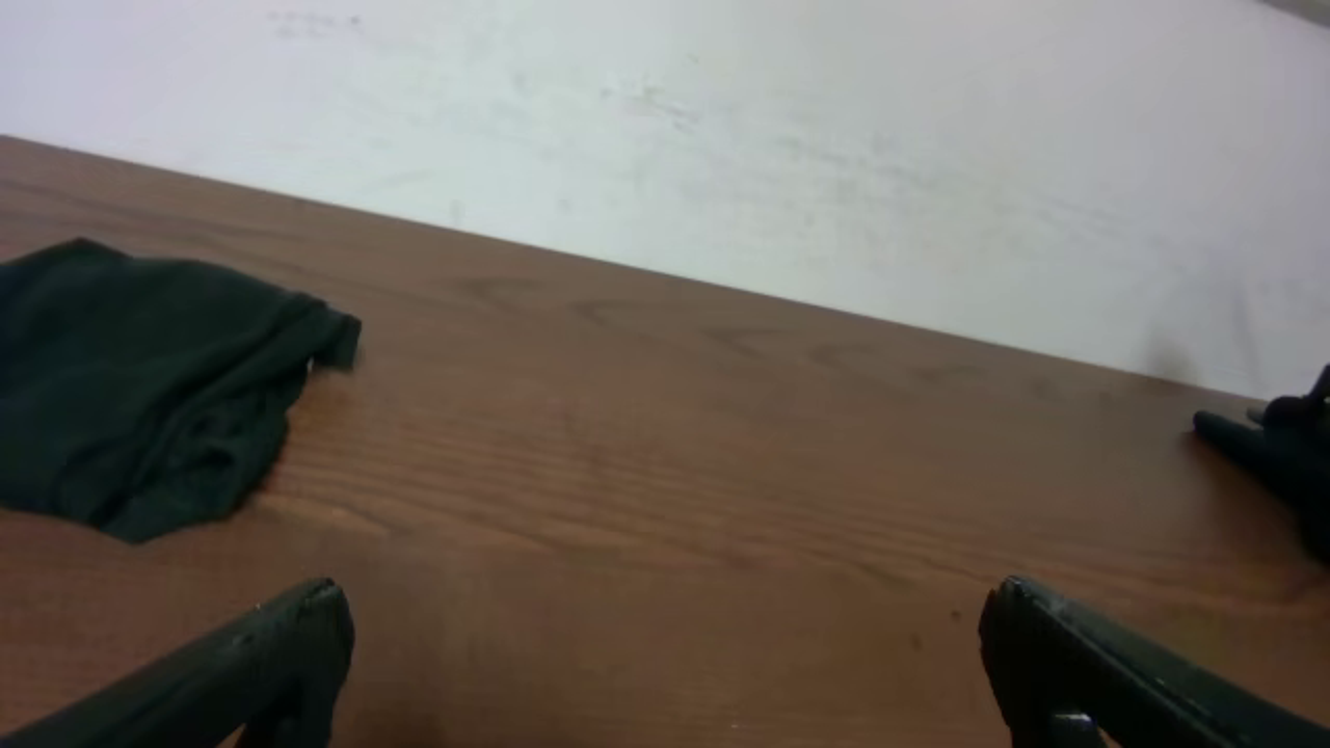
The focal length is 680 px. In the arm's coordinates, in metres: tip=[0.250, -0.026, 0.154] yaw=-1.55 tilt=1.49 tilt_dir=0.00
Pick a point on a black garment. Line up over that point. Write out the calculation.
Black garment: at (158, 350)
Spot straight below the gripper: below the picture
Offset right in the picture ≈ -0.210 m
Offset up in the picture ≈ 0.210 m
Picture right, in the arm's axes = (cos(yaw), sin(yaw)) = (cos(-1.55), sin(-1.55)) = (0.021, -1.000)
Picture up, in the arm's axes = (-sin(yaw), cos(yaw)) = (1.000, 0.021)
Move = offset right * picture right + offset up * picture up = -0.210 * (0.021, -1.000) + 0.210 * (1.000, 0.021) = (0.206, 0.214) m
New position = tip + move = (0.250, -0.026) + (0.206, 0.214) = (0.456, 0.188) m
Distance to move = sqrt(0.206^2 + 0.214^2) = 0.297 m
Lined up before moving (within 0.02 m)? 0.297 >= 0.02, so no
